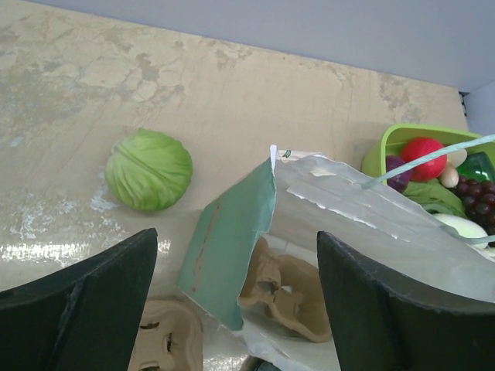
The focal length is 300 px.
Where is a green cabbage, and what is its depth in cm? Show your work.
Location: (148, 171)
Endpoints: (112, 153), (186, 189)
Size in pixels = √((186 - 112)² + (189 - 153)²) = 82 px
Real size ≈ 9.2 cm
Depth = focal length × real size / size in pixels = 300 × 9.2 / 82 = 33.7 cm
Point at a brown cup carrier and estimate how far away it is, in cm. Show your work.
Location: (298, 308)
Endpoints: (277, 321), (307, 263)
Size in pixels = √((307 - 277)² + (321 - 263)²) = 65 px
Real size ≈ 8.9 cm
Depth = focal length × real size / size in pixels = 300 × 8.9 / 65 = 41.1 cm
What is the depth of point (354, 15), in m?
0.483
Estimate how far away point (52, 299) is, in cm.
7.0
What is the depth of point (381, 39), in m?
0.540
